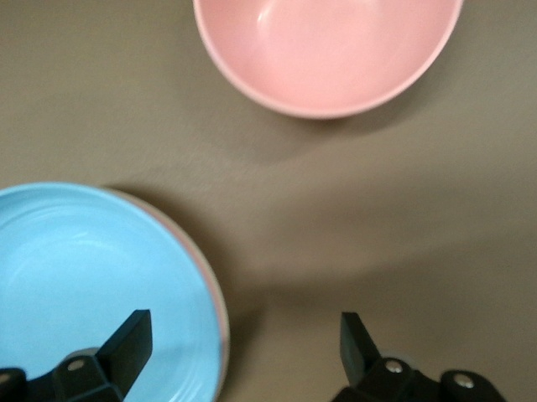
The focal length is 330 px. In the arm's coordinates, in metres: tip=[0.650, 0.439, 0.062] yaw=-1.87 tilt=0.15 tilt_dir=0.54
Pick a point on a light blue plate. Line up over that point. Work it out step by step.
Light blue plate: at (86, 259)
Spot straight below the gripper: (264, 285)
Error right in the picture ≈ -0.128 m
Error up in the picture ≈ 0.019 m
Picture right, in the arm's axes = (cos(yaw), sin(yaw)) = (cos(-1.87), sin(-1.87)) = (-0.295, -0.956)
Picture up, in the arm's axes = (-sin(yaw), cos(yaw)) = (0.956, -0.295)
Move = error right × picture right + error up × picture up = -0.128 × (-0.295, -0.956) + 0.019 × (0.956, -0.295) = (0.056, 0.117) m
Target = tip + move = (0.650, 0.439) + (0.056, 0.117) = (0.706, 0.556) m
Distance to move = √(0.056² + 0.117²) = 0.130 m
Lined up to begin with (within 0.02 m)? 0.130 ≥ 0.02, so no
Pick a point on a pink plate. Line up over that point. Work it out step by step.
Pink plate: at (314, 59)
Spot straight below the gripper: (264, 285)
Error right in the picture ≈ 0.036 m
Error up in the picture ≈ 0.149 m
Picture right, in the arm's axes = (cos(yaw), sin(yaw)) = (cos(-1.87), sin(-1.87)) = (-0.295, -0.956)
Picture up, in the arm's axes = (-sin(yaw), cos(yaw)) = (0.956, -0.295)
Move = error right × picture right + error up × picture up = 0.036 × (-0.295, -0.956) + 0.149 × (0.956, -0.295) = (0.132, -0.078) m
Target = tip + move = (0.650, 0.439) + (0.132, -0.078) = (0.782, 0.361) m
Distance to move = √(0.132² + (-0.078)²) = 0.153 m
Lined up to begin with (within 0.02 m)? 0.153 ≥ 0.02, so no
